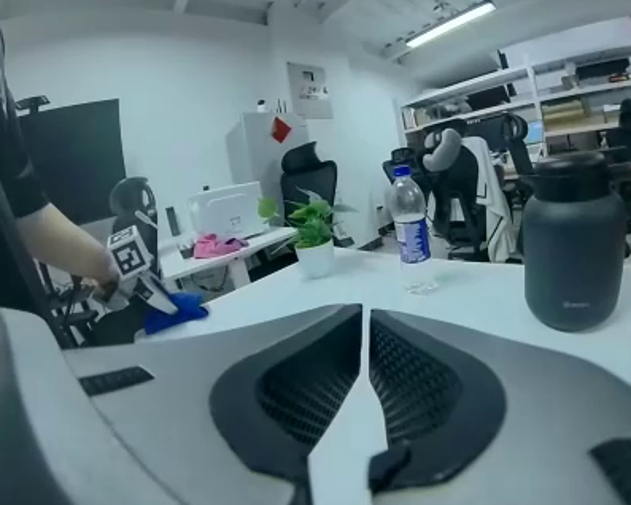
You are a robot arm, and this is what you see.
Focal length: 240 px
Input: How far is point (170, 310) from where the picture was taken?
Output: 0.52 metres.
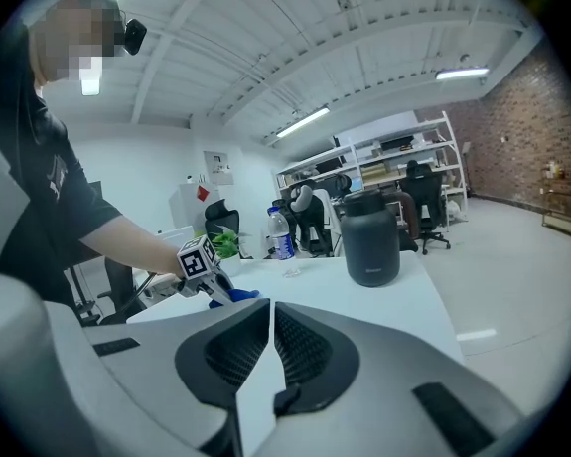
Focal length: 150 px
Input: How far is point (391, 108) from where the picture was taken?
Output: 2.41 metres.
